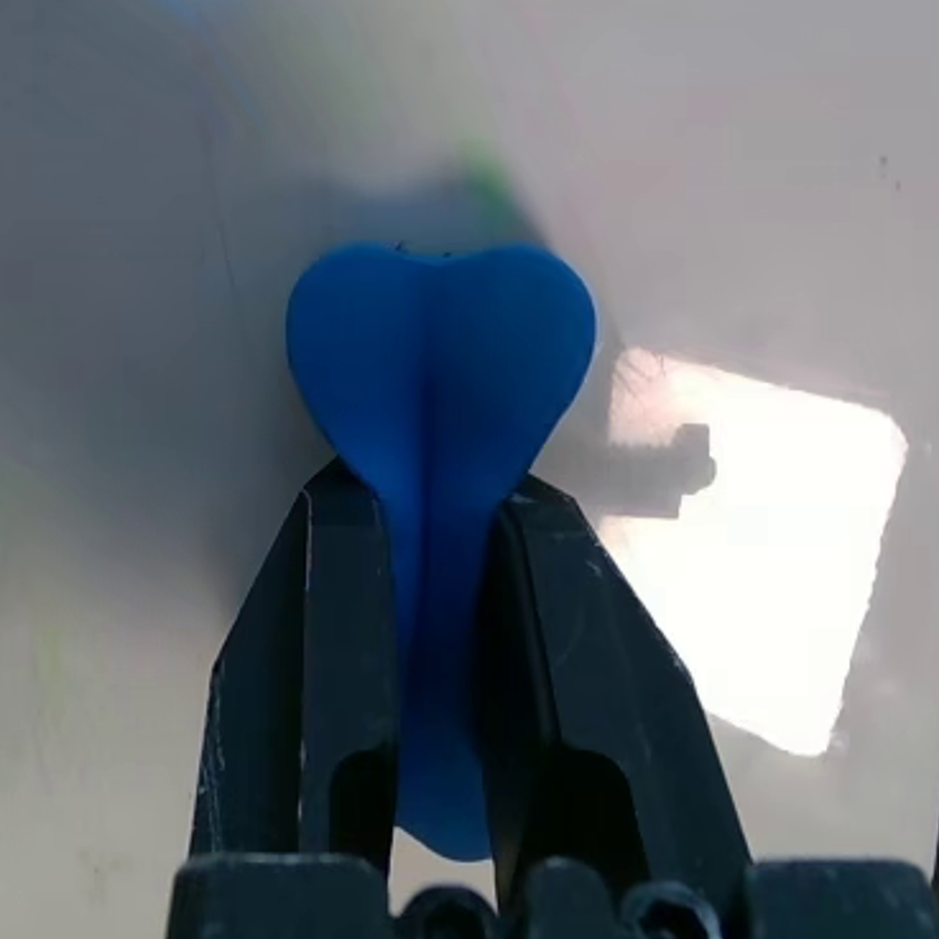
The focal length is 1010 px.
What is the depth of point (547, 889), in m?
0.062
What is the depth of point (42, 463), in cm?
13.1
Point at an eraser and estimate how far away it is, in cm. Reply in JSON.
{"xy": [437, 386], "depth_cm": 10.6}
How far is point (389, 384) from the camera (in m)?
0.106
